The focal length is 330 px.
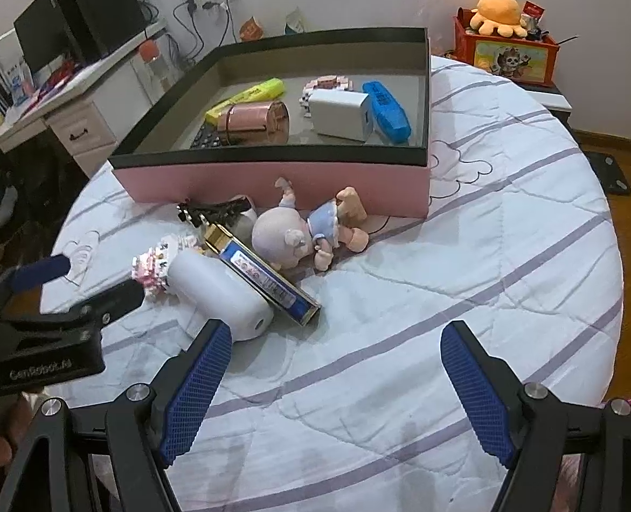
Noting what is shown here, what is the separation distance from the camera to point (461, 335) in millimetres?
98

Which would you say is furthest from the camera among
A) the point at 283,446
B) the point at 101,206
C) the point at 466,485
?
the point at 101,206

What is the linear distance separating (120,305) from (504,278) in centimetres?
22.6

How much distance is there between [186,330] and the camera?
8.24 inches

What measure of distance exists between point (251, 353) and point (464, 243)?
151 mm

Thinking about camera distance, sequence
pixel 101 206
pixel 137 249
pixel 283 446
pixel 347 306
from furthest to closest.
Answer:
pixel 101 206
pixel 137 249
pixel 347 306
pixel 283 446

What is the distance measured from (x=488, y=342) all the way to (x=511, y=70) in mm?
1032

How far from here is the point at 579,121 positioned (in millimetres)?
1048

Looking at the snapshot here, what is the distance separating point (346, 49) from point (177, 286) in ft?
1.078

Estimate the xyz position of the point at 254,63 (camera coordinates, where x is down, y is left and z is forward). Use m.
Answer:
(-0.252, 0.084, 0.382)

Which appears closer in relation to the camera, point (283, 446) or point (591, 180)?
point (283, 446)

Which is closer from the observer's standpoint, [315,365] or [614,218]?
[315,365]

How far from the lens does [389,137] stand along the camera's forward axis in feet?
0.865

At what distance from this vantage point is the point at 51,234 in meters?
1.445

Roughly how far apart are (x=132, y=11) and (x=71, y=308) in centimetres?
135.5

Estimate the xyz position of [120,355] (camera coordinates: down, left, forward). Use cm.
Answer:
(7.4, 14.4, 20.6)

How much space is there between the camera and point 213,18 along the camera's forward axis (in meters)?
1.015

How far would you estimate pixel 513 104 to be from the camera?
0.890 feet

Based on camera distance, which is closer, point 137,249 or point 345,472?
point 345,472

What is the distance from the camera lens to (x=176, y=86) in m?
0.329

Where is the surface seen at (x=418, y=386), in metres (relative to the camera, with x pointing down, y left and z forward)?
(0.069, -0.053, 0.160)

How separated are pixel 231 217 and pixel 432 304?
138 millimetres

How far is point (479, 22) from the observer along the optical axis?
746 millimetres
